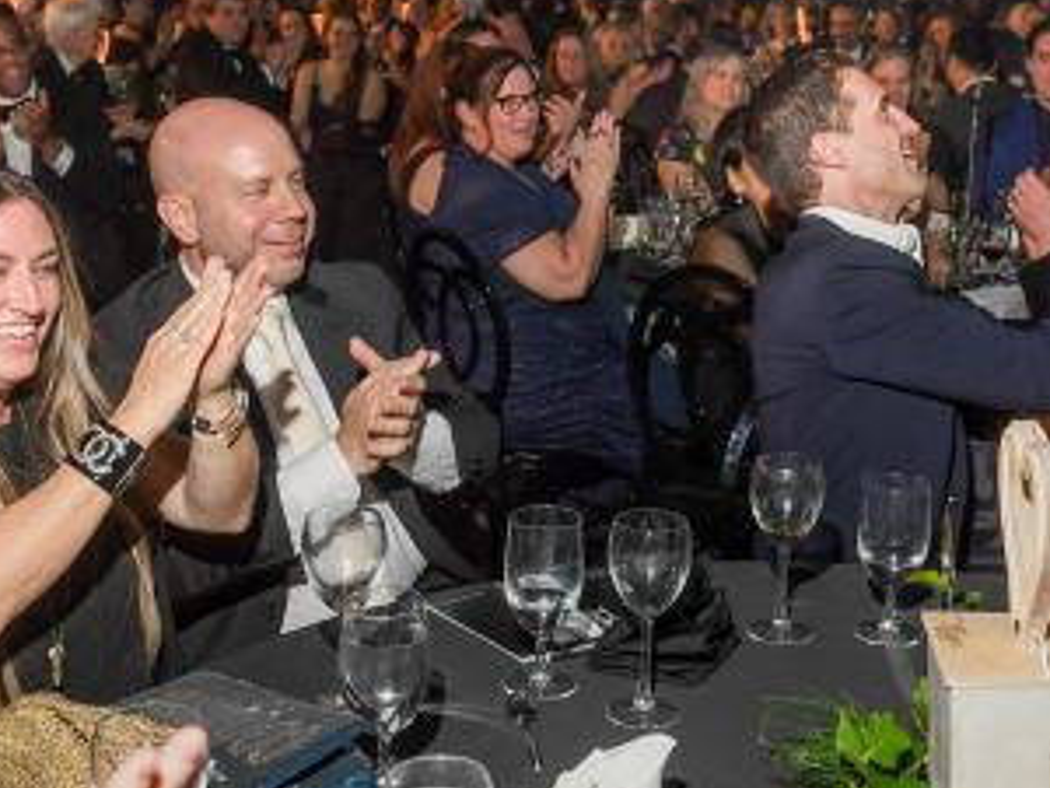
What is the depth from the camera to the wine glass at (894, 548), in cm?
221.7
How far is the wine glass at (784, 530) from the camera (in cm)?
234.2
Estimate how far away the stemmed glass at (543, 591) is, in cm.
205.7
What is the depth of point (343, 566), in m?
2.066
